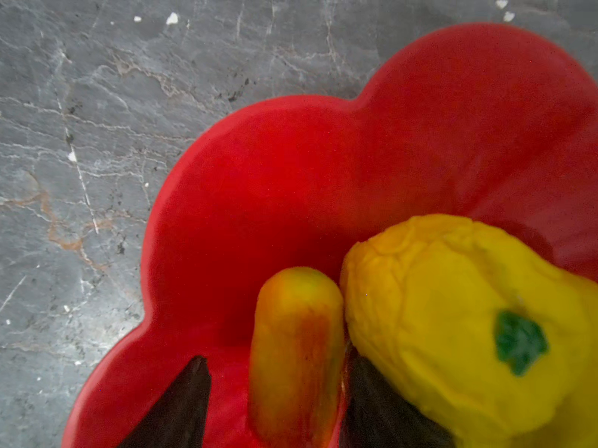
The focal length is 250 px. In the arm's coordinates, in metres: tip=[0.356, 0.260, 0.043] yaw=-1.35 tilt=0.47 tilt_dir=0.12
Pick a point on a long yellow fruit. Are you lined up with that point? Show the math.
Long yellow fruit: pixel (297, 342)
Going straight down, the gripper lands at: (283, 365)
Gap right in the image ≈ 0.004 m
Gap up in the image ≈ 0.012 m
Image right, in the arm's axes = (cos(yaw), sin(yaw)) = (cos(-1.35), sin(-1.35)) = (0.219, -0.976)
Image up, in the arm's axes = (-sin(yaw), cos(yaw)) = (0.976, 0.219)
Move = gap right × image right + gap up × image up = 0.004 × (0.219, -0.976) + 0.012 × (0.976, 0.219) = (0.013, -0.001) m
Goal = tip + move = (0.356, 0.260) + (0.013, -0.001) = (0.369, 0.259) m
Length of the move = √(0.013² + (-0.001)²) = 0.013 m
Lined up (within 0.02 m)? 0.013 < 0.02, so yes
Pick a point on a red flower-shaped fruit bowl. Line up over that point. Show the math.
Red flower-shaped fruit bowl: pixel (481, 129)
Going straight down, the gripper lands at: (283, 365)
Gap right in the image ≈ 0.075 m
Gap up in the image ≈ 0.083 m
Image right, in the arm's axes = (cos(yaw), sin(yaw)) = (cos(-1.35), sin(-1.35)) = (0.219, -0.976)
Image up, in the arm's axes = (-sin(yaw), cos(yaw)) = (0.976, 0.219)
Move = gap right × image right + gap up × image up = 0.075 × (0.219, -0.976) + 0.083 × (0.976, 0.219) = (0.097, -0.055) m
Goal = tip + move = (0.356, 0.260) + (0.097, -0.055) = (0.453, 0.205) m
Length of the move = √(0.097² + (-0.055)²) = 0.112 m
Already lined up (within 0.02 m)? 0.112 ≥ 0.02, so no
